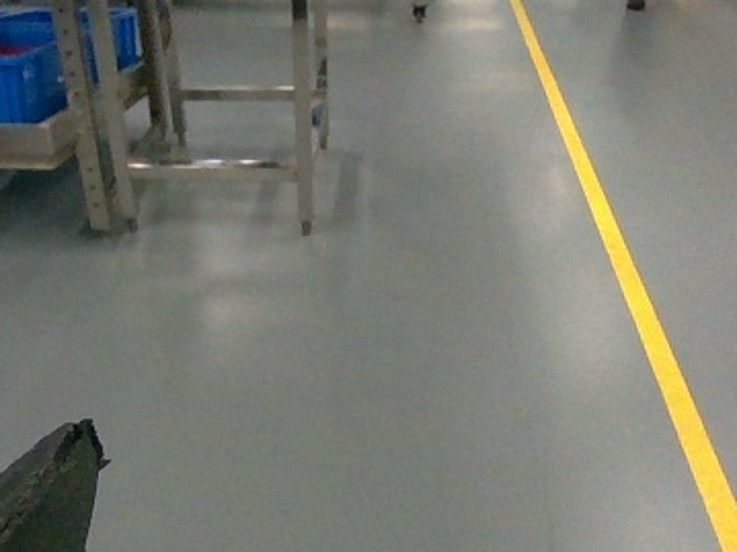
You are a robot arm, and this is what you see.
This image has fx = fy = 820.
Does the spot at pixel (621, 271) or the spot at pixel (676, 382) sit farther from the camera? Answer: the spot at pixel (621, 271)
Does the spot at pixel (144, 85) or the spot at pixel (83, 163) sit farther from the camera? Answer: the spot at pixel (144, 85)
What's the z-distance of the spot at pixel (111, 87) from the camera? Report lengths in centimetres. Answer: 199 cm
